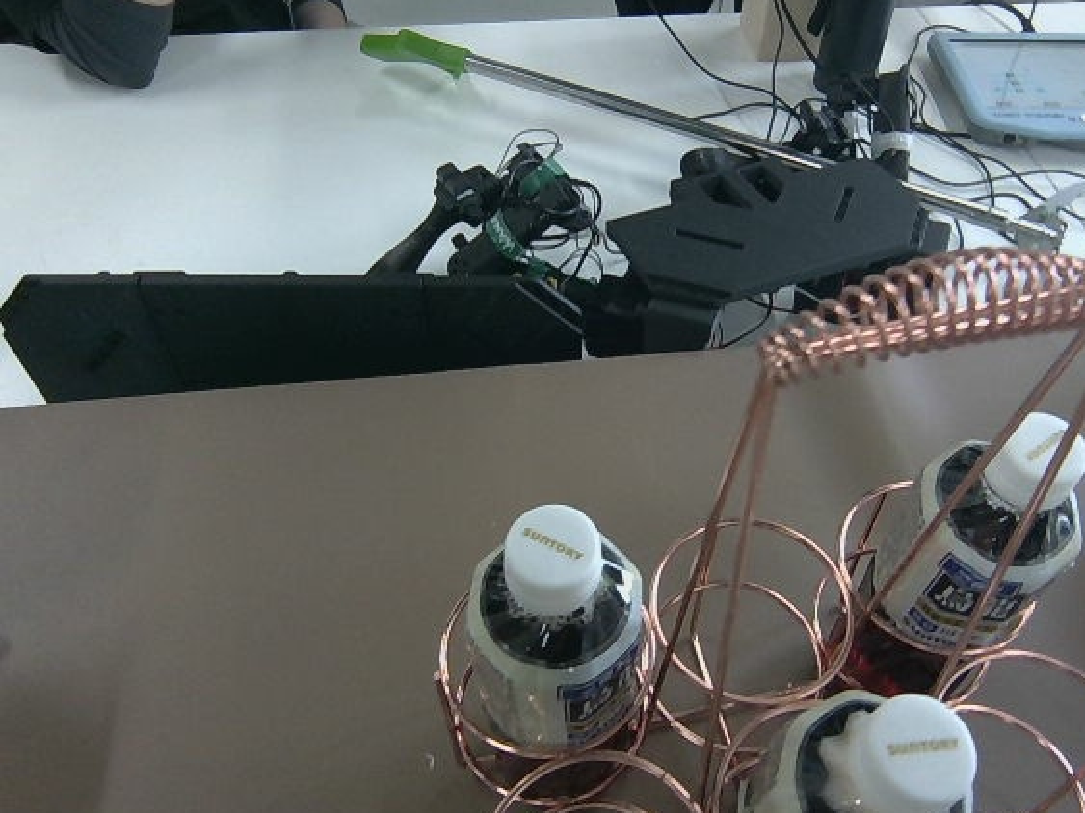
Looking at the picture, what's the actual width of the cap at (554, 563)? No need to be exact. I'd estimate 1 inch.
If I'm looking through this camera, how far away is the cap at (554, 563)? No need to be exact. I'd say 11 inches.
